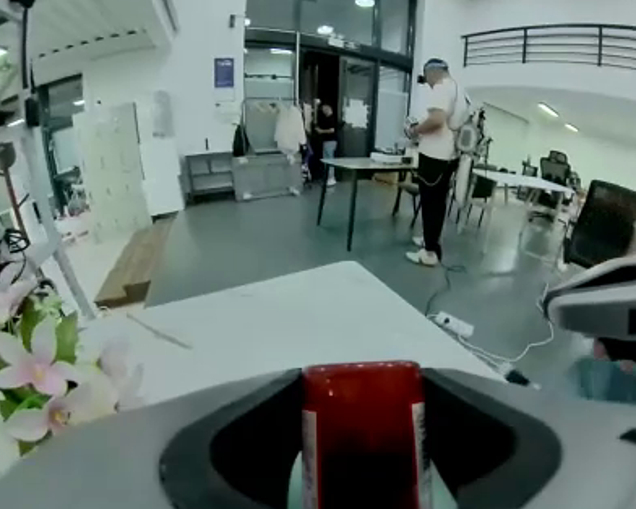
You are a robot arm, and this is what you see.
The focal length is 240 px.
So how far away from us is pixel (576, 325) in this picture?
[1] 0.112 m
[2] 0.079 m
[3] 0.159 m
1

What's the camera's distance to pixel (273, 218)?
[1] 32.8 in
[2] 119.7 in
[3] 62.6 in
2

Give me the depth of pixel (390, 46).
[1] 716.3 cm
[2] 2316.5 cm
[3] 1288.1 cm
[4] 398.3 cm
4

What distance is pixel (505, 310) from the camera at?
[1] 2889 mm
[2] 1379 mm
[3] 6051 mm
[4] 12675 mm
2

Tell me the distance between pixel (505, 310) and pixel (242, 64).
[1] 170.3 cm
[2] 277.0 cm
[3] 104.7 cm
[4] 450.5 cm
4

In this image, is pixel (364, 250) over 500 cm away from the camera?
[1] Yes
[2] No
2

